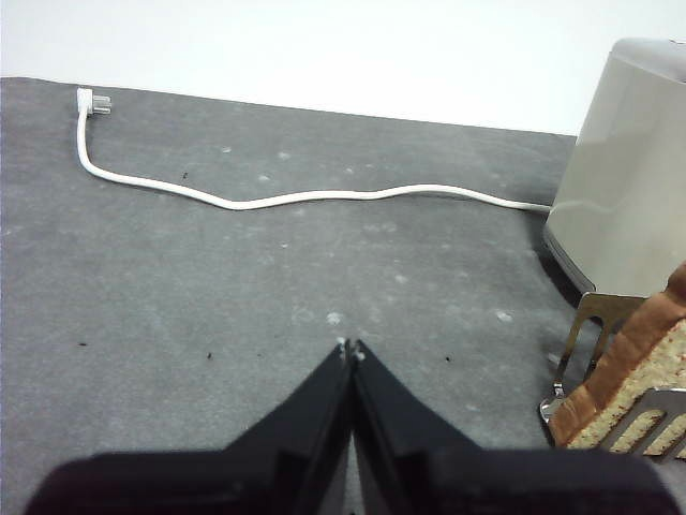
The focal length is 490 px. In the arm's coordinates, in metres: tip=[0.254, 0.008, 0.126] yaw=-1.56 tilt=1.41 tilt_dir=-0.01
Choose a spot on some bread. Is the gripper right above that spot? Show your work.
Bread: pixel (642, 353)
Where the gripper would land: below the picture
Error right in the picture ≈ 0.123 m
Error up in the picture ≈ 0.051 m
Picture right, in the arm's axes = (cos(yaw), sin(yaw)) = (cos(-1.56), sin(-1.56)) = (0.011, -1.000)
Picture up, in the arm's axes = (-sin(yaw), cos(yaw)) = (1.000, 0.011)
Move = error right · picture right + error up · picture up = 0.123 · (0.011, -1.000) + 0.051 · (1.000, 0.011) = (0.052, -0.122) m
New position = tip + move = (0.254, 0.008) + (0.052, -0.122) = (0.306, -0.114) m
Distance to move = √(0.052² + (-0.122)²) = 0.133 m
Lined up (within 0.02 m)? 0.133 ≥ 0.02, so no
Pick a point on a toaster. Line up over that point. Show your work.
Toaster: pixel (634, 181)
Where the gripper would land: below the picture
Error right in the picture ≈ 0.184 m
Error up in the picture ≈ 0.194 m
Picture right, in the arm's axes = (cos(yaw), sin(yaw)) = (cos(-1.56), sin(-1.56)) = (0.011, -1.000)
Picture up, in the arm's axes = (-sin(yaw), cos(yaw)) = (1.000, 0.011)
Move = error right · picture right + error up · picture up = 0.184 · (0.011, -1.000) + 0.194 · (1.000, 0.011) = (0.196, -0.182) m
New position = tip + move = (0.254, 0.008) + (0.196, -0.182) = (0.450, -0.174) m
Distance to move = √(0.196² + (-0.182)²) = 0.267 m
Lined up before the move (within 0.02 m)? 0.267 ≥ 0.02, so no
